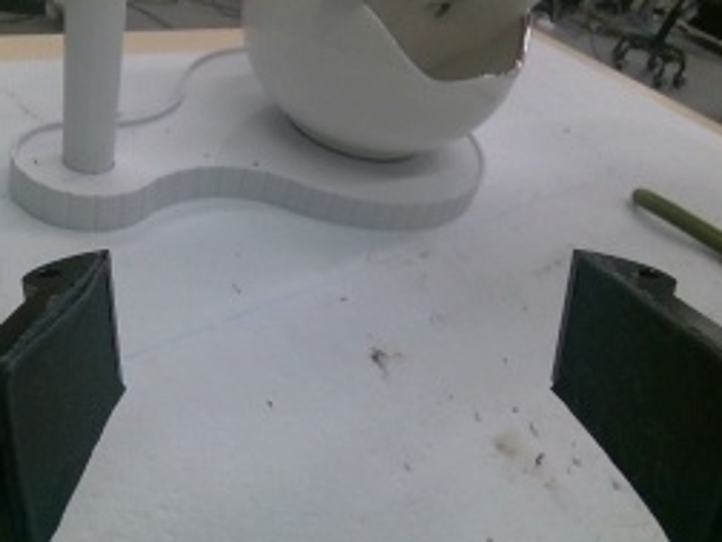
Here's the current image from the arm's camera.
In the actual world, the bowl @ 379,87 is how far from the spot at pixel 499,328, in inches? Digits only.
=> 4.3
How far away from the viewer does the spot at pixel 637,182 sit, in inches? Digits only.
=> 18.1
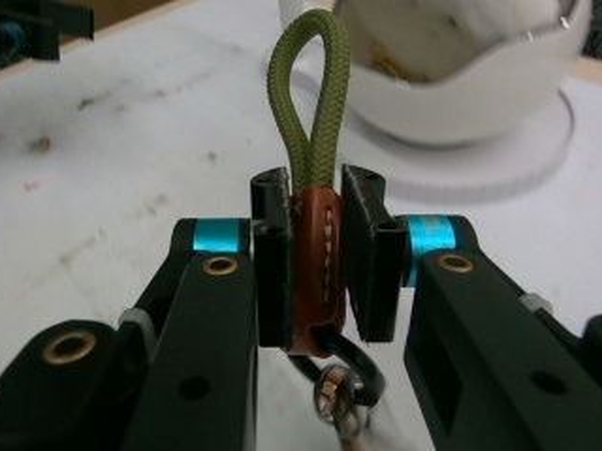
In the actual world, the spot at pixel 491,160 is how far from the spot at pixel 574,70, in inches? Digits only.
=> 6.2
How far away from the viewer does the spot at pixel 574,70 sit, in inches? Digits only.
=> 13.0
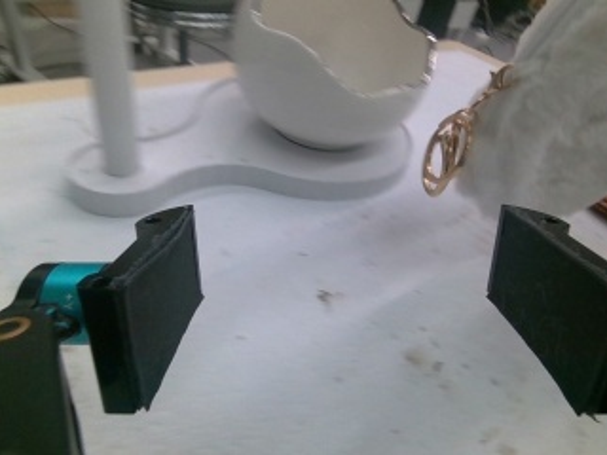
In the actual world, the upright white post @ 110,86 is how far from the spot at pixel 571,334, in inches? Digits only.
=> 8.2
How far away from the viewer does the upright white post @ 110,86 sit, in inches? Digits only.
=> 7.8
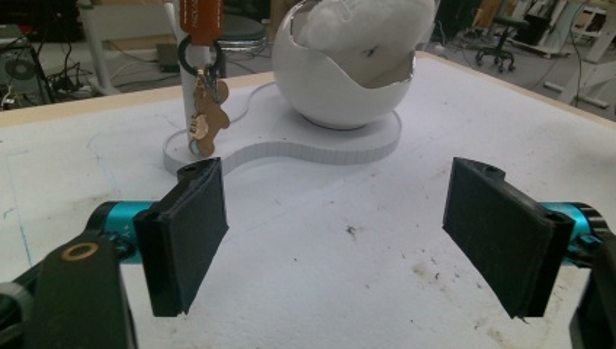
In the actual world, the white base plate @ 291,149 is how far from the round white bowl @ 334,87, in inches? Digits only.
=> 2.5
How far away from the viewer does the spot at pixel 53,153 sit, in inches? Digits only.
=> 9.4
